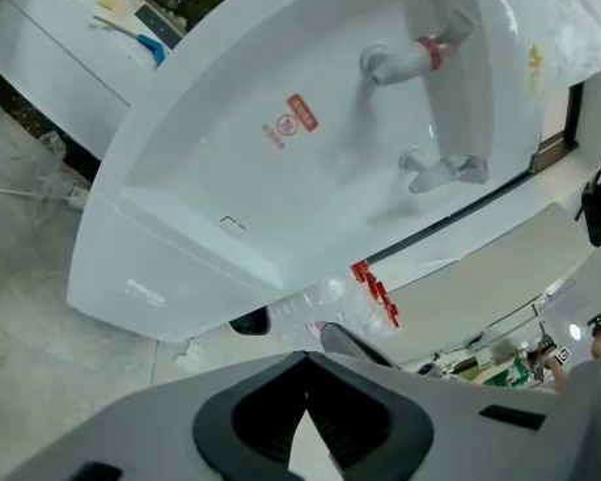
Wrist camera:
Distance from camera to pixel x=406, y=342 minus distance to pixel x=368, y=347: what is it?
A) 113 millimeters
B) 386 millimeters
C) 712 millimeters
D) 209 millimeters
C

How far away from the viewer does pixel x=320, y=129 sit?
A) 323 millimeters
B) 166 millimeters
B

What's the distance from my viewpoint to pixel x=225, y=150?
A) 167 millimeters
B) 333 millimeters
A

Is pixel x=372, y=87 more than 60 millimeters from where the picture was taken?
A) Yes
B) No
A

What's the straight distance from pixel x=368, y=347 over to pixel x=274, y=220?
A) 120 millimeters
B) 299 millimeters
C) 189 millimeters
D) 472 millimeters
C

